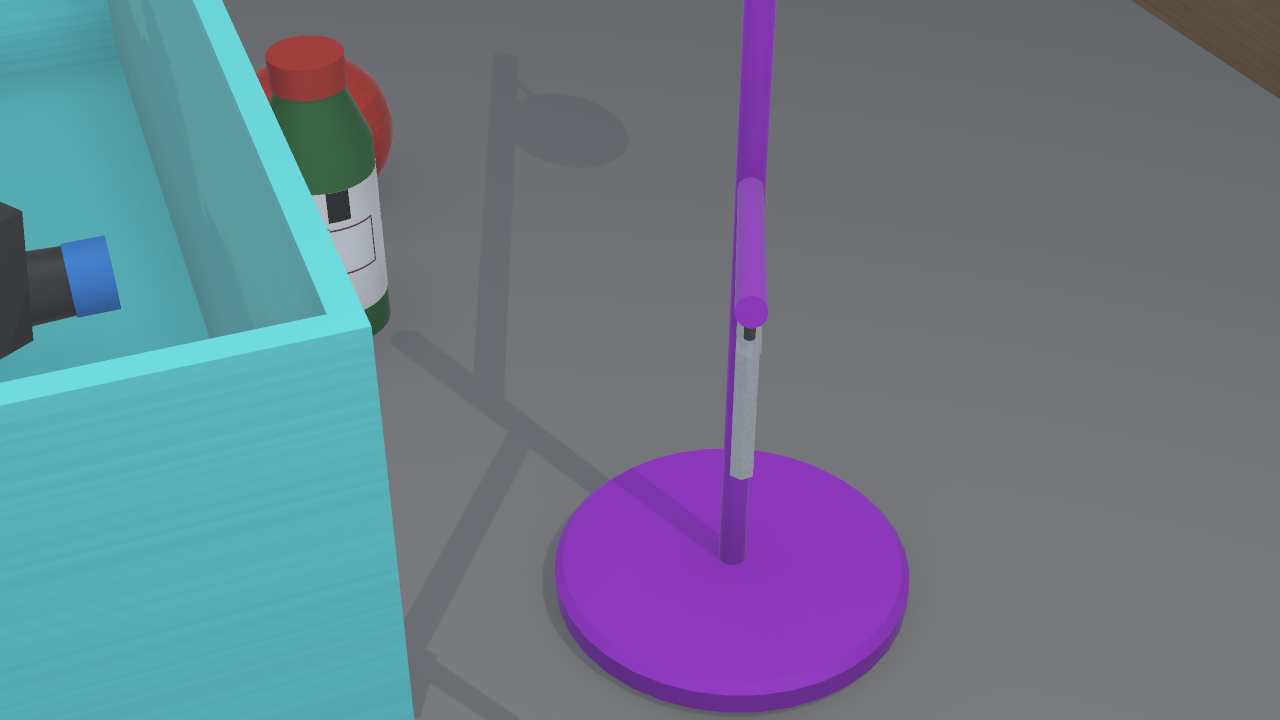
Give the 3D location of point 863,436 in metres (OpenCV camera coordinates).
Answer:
(0.087, 0.030, 0.667)

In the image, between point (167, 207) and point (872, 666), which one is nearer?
point (872, 666)

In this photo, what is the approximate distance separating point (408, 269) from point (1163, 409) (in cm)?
32.7

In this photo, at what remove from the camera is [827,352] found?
0.711m

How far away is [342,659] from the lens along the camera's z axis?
396 millimetres

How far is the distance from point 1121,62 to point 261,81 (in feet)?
1.507

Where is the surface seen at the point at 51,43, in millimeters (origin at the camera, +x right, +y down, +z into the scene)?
(-309, -166, 898)

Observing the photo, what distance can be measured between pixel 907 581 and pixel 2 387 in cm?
34.1

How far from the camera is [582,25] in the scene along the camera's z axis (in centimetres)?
95.8

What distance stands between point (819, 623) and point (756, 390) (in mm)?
176

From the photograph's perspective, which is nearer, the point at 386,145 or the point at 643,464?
the point at 643,464

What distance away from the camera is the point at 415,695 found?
21.99 inches

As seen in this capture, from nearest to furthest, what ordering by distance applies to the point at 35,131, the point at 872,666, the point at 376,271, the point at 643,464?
the point at 872,666, the point at 643,464, the point at 376,271, the point at 35,131

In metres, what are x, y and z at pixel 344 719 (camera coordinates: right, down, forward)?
(-0.070, 0.086, 0.408)

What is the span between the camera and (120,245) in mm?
769

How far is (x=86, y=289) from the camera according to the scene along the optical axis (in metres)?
0.667

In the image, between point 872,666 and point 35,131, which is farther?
point 35,131

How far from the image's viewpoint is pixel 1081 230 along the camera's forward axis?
788mm

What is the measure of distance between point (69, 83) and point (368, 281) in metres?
0.289

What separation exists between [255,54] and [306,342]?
62.3 centimetres

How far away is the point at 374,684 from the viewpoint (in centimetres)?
40.5

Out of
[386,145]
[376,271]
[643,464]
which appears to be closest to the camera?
[643,464]

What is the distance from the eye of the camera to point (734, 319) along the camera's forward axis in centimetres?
52.8
